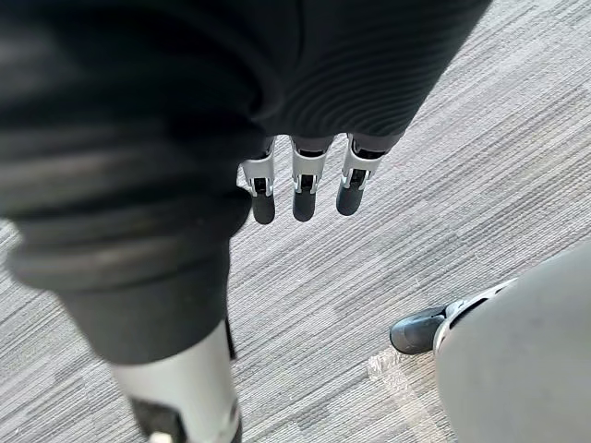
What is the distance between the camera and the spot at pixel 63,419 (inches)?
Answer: 28.0 in
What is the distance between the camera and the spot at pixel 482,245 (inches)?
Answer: 19.7 in
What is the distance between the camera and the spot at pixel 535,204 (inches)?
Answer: 19.2 in
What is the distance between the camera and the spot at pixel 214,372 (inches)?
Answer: 2.6 in
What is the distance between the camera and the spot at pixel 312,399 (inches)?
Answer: 21.2 in
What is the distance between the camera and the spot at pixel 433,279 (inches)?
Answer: 20.2 in
